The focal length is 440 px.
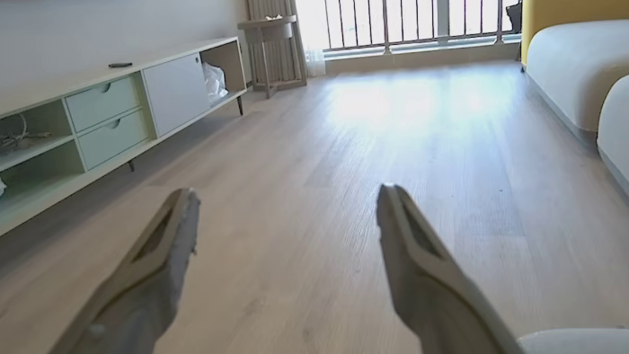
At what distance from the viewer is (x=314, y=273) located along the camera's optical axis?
1.213m

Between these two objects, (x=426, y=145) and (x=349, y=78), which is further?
(x=349, y=78)

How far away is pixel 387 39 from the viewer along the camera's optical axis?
3.541 m

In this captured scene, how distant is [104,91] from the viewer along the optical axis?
1.663 metres

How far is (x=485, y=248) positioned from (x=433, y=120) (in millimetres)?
1081

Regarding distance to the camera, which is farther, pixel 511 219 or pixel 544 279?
pixel 511 219

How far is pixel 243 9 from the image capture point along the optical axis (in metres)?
3.356

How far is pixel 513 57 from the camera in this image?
3211 millimetres

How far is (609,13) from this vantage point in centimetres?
220.8

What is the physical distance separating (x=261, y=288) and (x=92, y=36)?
5.070 ft

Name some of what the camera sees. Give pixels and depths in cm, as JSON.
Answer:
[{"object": "TV cabinet", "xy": [67, 129], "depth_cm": 152.3}]

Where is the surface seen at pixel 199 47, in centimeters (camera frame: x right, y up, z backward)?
(-60.2, 68.0, -226.8)

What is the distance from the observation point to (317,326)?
1034mm

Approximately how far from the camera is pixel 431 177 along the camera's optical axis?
5.422 feet

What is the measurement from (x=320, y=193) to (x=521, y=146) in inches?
32.17

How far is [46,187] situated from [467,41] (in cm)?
300.7

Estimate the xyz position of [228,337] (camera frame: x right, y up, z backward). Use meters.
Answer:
(-0.193, -0.357, -1.032)

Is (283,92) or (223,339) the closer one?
(223,339)
